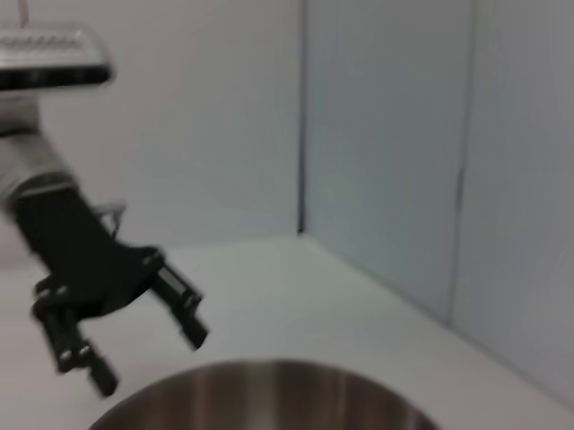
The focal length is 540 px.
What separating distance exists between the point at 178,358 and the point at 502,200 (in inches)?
14.38

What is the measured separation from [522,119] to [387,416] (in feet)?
1.017

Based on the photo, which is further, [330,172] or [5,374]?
[330,172]

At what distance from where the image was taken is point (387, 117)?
70.0cm

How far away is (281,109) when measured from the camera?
2.902 ft

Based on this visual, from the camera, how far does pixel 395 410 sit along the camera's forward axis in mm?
354

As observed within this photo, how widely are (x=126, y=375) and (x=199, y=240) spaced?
393mm

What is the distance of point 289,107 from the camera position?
88.9 centimetres

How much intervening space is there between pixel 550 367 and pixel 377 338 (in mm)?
174

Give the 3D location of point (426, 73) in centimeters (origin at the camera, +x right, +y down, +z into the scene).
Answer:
(15.2, -16.3, 62.2)

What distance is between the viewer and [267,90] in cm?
86.6

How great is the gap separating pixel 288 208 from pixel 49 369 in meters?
0.498

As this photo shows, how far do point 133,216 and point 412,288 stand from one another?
0.441 m

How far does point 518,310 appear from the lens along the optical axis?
0.551 meters

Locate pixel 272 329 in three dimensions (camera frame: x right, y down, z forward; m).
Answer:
(-0.024, 0.129, 0.619)

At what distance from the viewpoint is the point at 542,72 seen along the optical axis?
1.591 ft

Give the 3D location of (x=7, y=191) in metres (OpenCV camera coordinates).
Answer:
(-0.185, -0.016, 0.356)

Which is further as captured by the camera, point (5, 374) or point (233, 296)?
point (233, 296)

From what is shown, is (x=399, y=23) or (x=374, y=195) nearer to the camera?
(x=399, y=23)

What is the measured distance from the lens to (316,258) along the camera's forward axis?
2.760 feet

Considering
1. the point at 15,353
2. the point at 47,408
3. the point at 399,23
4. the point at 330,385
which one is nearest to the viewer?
the point at 330,385

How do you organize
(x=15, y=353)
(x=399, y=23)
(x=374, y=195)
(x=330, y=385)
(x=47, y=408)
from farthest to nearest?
(x=374, y=195) → (x=399, y=23) → (x=15, y=353) → (x=47, y=408) → (x=330, y=385)

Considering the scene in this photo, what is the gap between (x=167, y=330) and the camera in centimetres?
61.3
